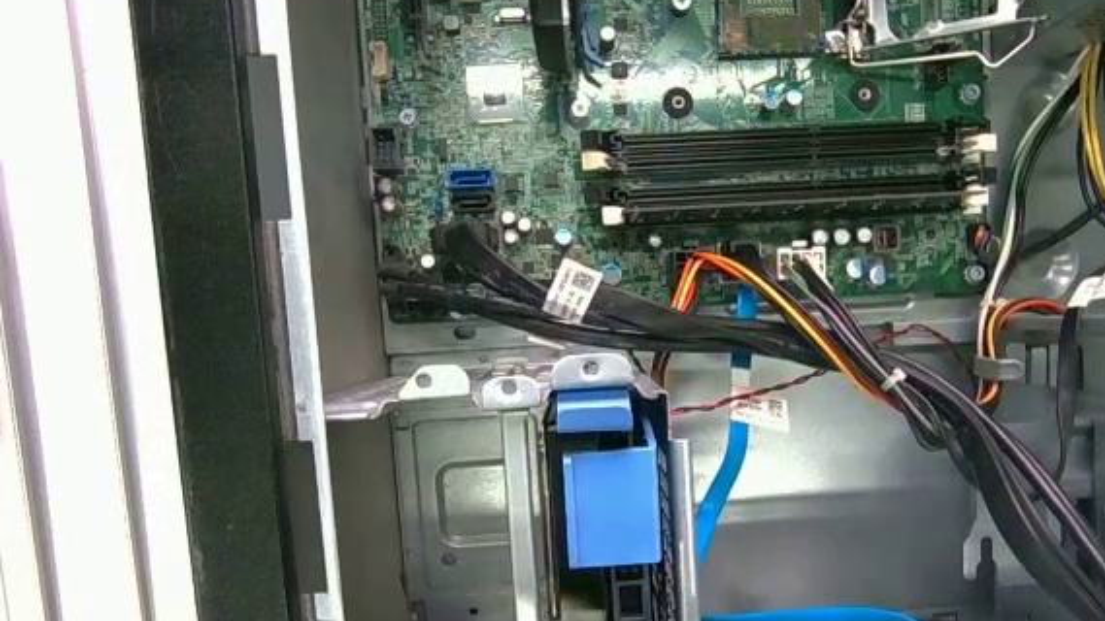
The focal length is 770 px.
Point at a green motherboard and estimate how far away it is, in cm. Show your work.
Location: (702, 12)
Endpoints: (368, 105), (983, 105)
Apparent size = 983 - 368 = 615 px
Actual size ≈ 24.5 cm
Distance = focal length * actual size / apparent size = 770 * 24.5 / 615 = 30.7 cm
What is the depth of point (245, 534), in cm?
15.1
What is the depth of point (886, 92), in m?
0.307
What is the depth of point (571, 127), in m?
0.302
